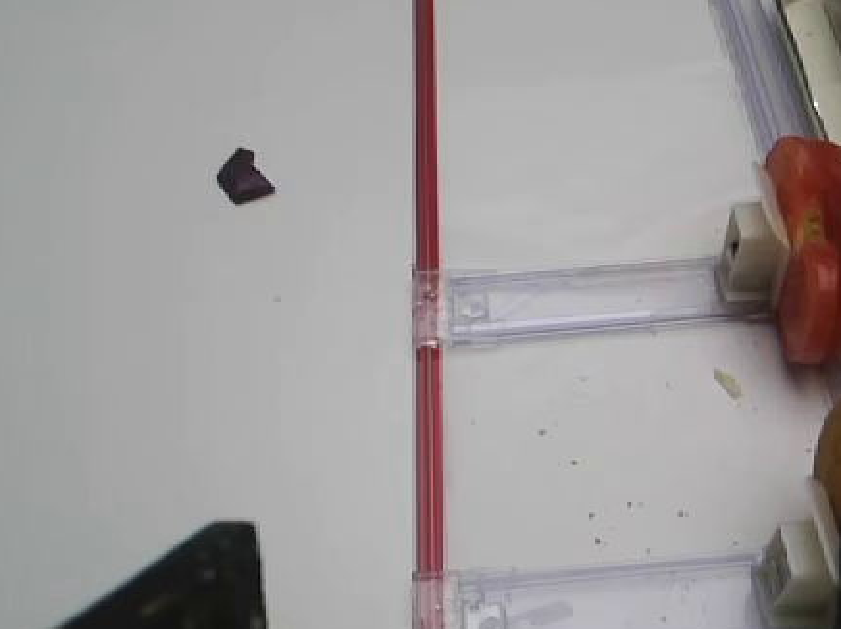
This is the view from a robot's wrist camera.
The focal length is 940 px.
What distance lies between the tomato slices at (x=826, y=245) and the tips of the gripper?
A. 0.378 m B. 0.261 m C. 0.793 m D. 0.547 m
B.
